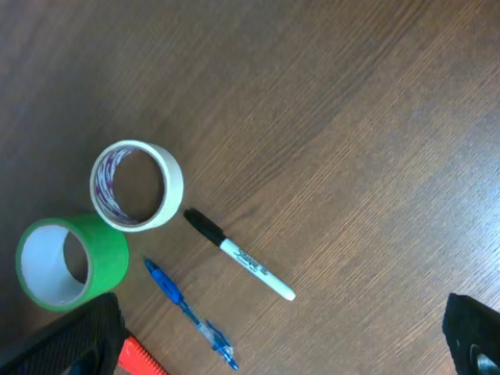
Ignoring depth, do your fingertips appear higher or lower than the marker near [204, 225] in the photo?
In the photo, the fingertips appear lower than the marker near [204, 225].
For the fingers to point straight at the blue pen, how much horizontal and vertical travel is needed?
3 in left and 8 in down in the end effector's frame.
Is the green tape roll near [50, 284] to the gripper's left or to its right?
Hmm, left.
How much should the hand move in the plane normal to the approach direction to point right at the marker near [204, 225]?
To center the marker near [204, 225] on the tool axis, the gripper moves 3 in left and 4 in down.
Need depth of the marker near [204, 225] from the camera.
Depth: 13 in.
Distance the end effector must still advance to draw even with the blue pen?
Roughly 7 in ahead of the tips.
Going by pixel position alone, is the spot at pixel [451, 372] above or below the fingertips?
The spot at pixel [451, 372] appears below the fingertips in the image.
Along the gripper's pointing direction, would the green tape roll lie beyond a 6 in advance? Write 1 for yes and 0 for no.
1
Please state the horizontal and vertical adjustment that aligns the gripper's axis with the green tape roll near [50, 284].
To center the green tape roll near [50, 284] on the tool axis, the gripper moves 10 in left and 6 in down.
